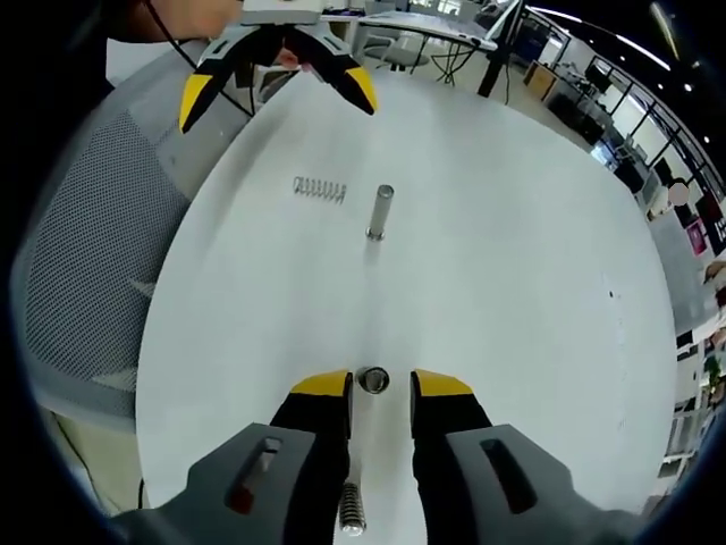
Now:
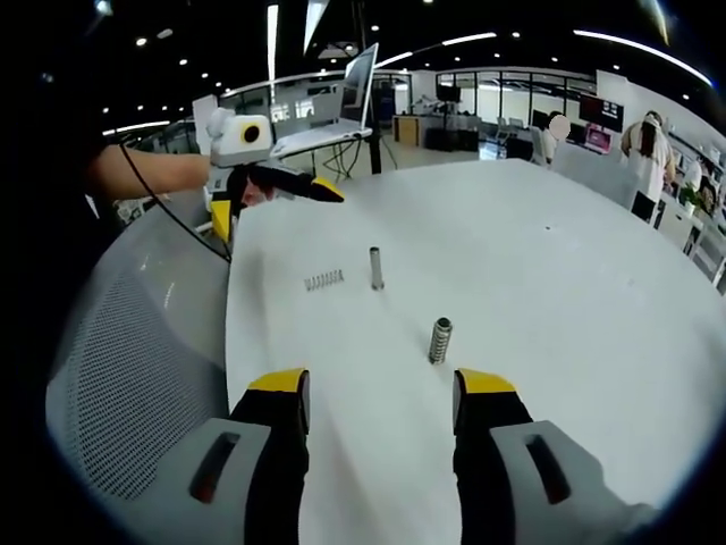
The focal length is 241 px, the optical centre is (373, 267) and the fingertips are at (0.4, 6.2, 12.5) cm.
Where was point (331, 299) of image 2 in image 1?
[314, 216]
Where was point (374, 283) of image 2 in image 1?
[372, 229]
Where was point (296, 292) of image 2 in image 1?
[281, 187]
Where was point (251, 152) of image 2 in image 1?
[286, 12]
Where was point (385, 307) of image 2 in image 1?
[367, 264]
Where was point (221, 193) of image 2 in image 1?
[215, 61]
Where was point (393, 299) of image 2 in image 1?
[381, 260]
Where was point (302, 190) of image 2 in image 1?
[332, 76]
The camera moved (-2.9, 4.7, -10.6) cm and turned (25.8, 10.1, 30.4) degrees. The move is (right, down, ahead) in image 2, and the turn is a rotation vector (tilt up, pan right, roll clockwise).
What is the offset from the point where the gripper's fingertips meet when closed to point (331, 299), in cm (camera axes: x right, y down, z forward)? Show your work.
In image 1: (314, 216)
Lens distortion: small
Corrected for the turn = (314, 216) rotated by (-25.8, -10.1, -30.4) degrees = (275, 376)
Parallax in y = 376 − 299 = 77 px
Pixels from centre = 376 − 267 = 109 px
Depth = (focal length × move down − pixels from centre × move ahead) ÷ parallax = (241 × 4.7 − 109 × (-10.6)) ÷ 77 = (1132.7 − (-1155.4)) ÷ 77 = 2288.1 ÷ 77 = 29.7 cm
Right of the camera = (x − centre x) × depth ÷ focal length = (331 − 373) × 29.7 ÷ 241 = -5.2 cm
Down from the camera = (y − centre y) × depth ÷ focal length = (299 − 267) × 29.7 ÷ 241 = 3.9 cm
Offset = (right, down, depth) − fingertips = (-5.2, 3.9, 29.7) − (0.4, 6.2, 12.5) = (-5.6, -2.3, 17.2) cm
Would the fingertips close on that exact spot? no
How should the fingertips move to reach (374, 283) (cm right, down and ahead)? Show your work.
In image 1: (372, 229)
Lens distortion: small
Corrected for the turn = (372, 229) rotated by (-25.8, -10.1, -30.4) degrees = (339, 353)
Parallax in y = 353 − 283 = 70 px
Pixels from centre = 353 − 267 = 86 px
Depth = (focal length × move down − pixels from centre × move ahead) ÷ parallax = (241 × 4.7 − 86 × (-10.6)) ÷ 70 = (1132.7 − (-911.6)) ÷ 70 = 2044.3 ÷ 70 = 29.2 cm
Right of the camera = (x − centre x) × depth ÷ focal length = (374 − 373) × 29.2 ÷ 241 = 0.1 cm
Down from the camera = (y − centre y) × depth ÷ focal length = (283 − 267) × 29.2 ÷ 241 = 1.9 cm
Offset = (right, down, depth) − fingertips = (0.1, 1.9, 29.2) − (0.4, 6.2, 12.5) = (-0.3, -4.3, 16.7) cm
Would the fingertips close on that exact spot? no
